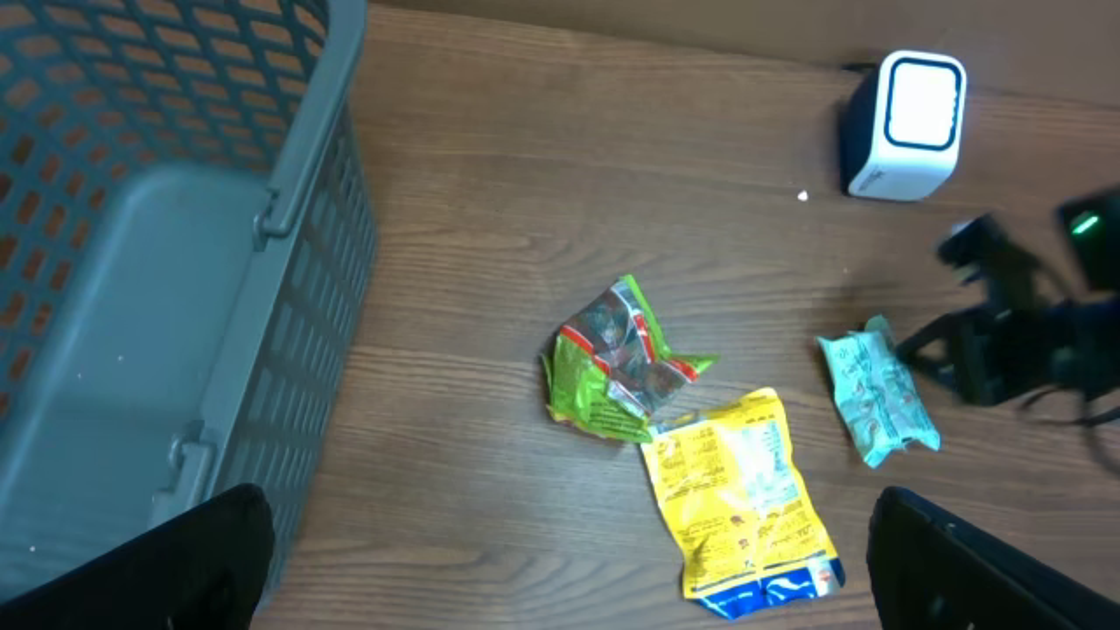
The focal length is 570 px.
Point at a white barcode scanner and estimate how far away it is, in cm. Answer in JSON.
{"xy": [903, 116], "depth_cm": 54.6}
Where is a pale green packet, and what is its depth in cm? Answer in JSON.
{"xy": [877, 399], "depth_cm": 50.4}
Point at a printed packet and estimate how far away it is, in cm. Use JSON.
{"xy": [748, 532], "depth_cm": 47.5}
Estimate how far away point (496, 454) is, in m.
0.493
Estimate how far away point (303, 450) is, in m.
0.398
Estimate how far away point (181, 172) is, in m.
0.506
